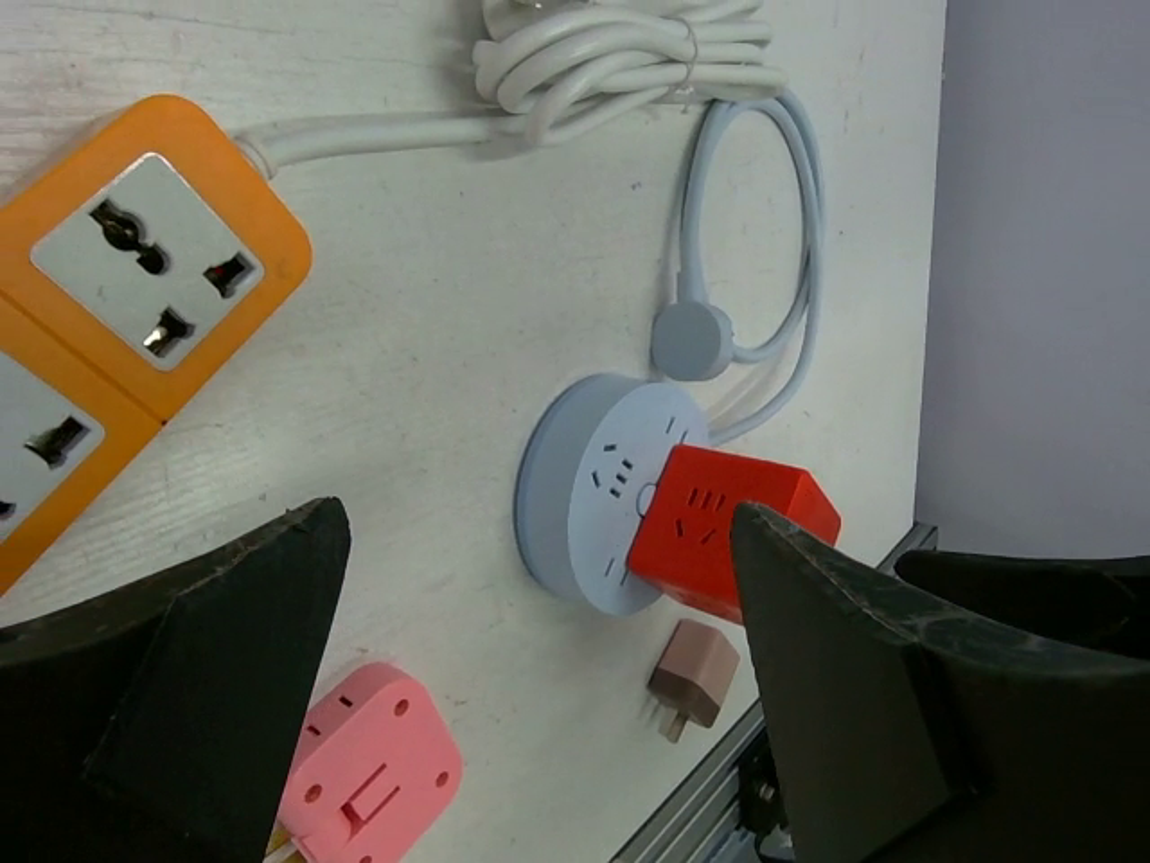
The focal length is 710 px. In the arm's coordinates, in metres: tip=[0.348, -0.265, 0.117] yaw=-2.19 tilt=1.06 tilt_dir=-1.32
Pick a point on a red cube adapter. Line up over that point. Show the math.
Red cube adapter: pixel (680, 552)
Spot straight below the gripper: (303, 459)
Gap right in the image ≈ 0.130 m
Gap up in the image ≈ -0.050 m
Image right, in the arm's axes = (cos(yaw), sin(yaw)) = (cos(-2.19), sin(-2.19)) = (-0.580, -0.814)
Image up, in the arm's axes = (-sin(yaw), cos(yaw)) = (0.814, -0.580)
Move = gap right × image right + gap up × image up = 0.130 × (-0.580, -0.814) + (-0.050) × (0.814, -0.580) = (-0.116, -0.077) m
Goal = tip + move = (0.348, -0.265) + (-0.116, -0.077) = (0.232, -0.342) m
Distance to move = √((-0.116)² + (-0.077)²) = 0.139 m
Lined up already (within 0.02 m)? 0.139 ≥ 0.02, so no
